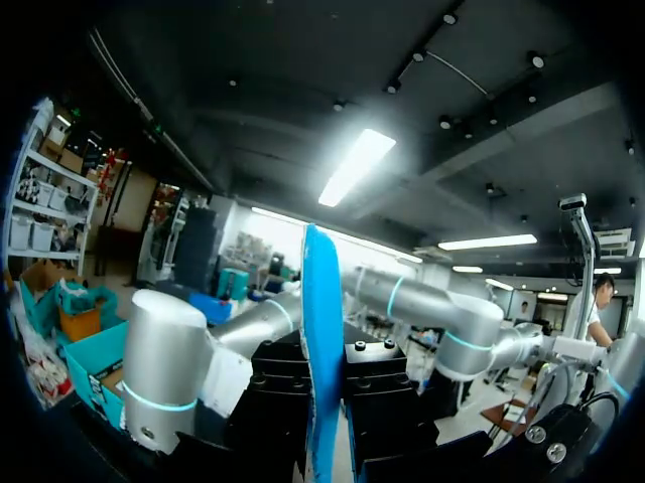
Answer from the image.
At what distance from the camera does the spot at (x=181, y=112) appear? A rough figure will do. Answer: Approx. 2.1m.
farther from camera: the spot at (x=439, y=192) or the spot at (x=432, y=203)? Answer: The spot at (x=432, y=203).
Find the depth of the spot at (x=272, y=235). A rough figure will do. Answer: Approx. 6.4m.
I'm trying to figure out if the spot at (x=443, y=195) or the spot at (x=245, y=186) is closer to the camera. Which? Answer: The spot at (x=443, y=195).
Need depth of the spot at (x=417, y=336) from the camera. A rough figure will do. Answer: Approx. 2.3m.
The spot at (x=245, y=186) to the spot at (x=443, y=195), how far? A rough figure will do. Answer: Approx. 5.4m.
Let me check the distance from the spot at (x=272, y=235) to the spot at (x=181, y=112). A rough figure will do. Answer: Approx. 4.6m.
